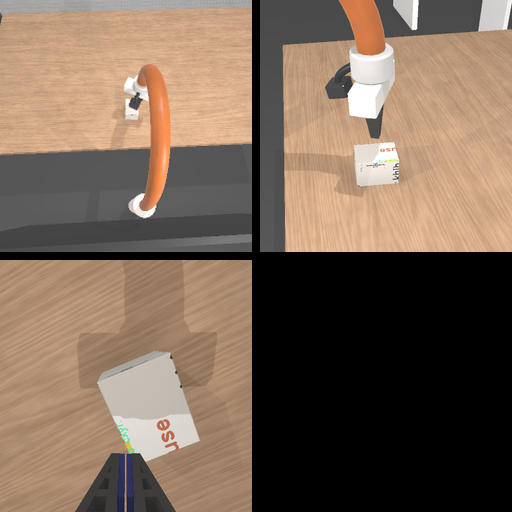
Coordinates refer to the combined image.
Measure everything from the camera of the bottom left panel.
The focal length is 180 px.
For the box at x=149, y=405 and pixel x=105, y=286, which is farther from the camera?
pixel x=105, y=286
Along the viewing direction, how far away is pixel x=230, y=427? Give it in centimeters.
about 20.9 centimeters
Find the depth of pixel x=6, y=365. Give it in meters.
about 0.179 meters
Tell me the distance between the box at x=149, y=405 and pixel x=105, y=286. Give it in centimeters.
about 12.1 centimeters
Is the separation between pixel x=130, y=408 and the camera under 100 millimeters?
no
